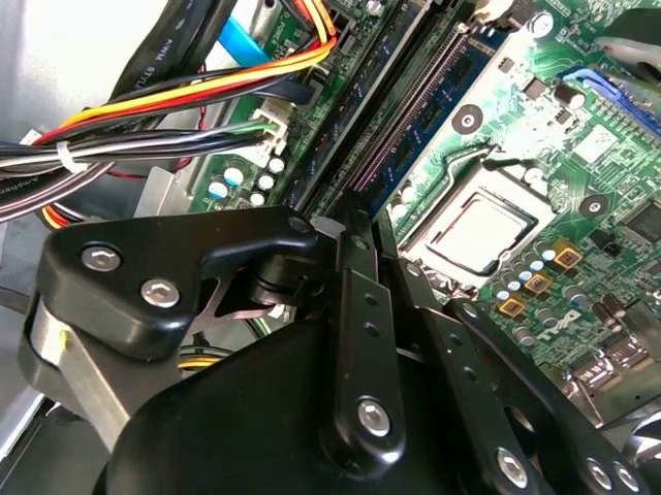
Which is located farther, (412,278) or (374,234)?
(374,234)

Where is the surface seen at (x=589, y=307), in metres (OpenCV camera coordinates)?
(0.139, 0.034, 0.217)

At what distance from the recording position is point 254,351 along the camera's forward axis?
77 millimetres

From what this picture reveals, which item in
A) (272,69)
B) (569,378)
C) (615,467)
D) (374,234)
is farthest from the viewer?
(569,378)

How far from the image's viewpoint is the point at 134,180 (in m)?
0.19

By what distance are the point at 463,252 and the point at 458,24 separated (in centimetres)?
9.6

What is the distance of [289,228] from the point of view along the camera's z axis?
116 millimetres

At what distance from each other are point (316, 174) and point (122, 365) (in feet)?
0.29

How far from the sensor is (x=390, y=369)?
79mm

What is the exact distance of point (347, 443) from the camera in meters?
0.06

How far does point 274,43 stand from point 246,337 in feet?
0.55

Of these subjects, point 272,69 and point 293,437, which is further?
point 272,69

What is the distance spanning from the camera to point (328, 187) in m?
0.17

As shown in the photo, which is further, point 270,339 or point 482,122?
point 482,122

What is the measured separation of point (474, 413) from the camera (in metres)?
0.08

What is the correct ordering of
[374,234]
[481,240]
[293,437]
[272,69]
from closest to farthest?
[293,437], [272,69], [374,234], [481,240]

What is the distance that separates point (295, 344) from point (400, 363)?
0.03 meters

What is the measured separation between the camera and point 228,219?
10.4 cm

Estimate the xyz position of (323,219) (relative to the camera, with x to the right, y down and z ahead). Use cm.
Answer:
(-0.2, -0.9, 13.9)

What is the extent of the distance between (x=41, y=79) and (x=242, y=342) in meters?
0.17

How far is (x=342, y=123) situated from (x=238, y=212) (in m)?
0.05

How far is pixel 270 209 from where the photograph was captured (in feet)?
0.39

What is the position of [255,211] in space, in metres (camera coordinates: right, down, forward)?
(-0.020, -0.009, 0.113)
